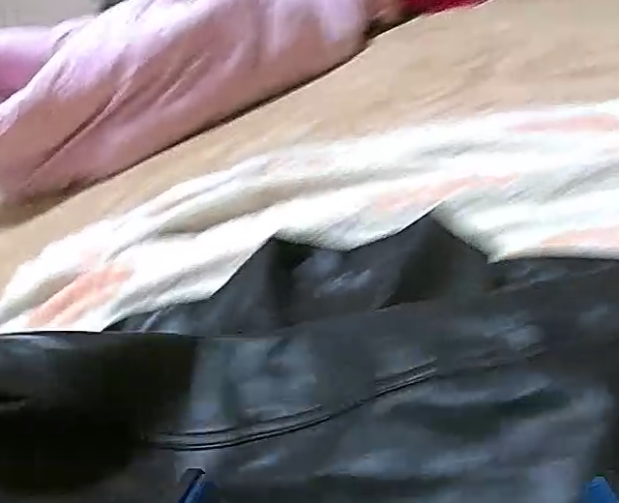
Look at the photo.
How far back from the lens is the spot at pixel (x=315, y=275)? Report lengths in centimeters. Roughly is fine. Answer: 41
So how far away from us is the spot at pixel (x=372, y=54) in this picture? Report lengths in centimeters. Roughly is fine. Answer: 121
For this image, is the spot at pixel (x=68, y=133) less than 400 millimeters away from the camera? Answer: no
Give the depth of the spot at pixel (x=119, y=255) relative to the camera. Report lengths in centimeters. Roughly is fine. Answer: 59
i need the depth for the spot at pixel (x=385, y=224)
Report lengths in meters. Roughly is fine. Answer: 0.45
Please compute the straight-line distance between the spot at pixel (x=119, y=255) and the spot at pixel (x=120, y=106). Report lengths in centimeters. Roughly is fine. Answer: 53
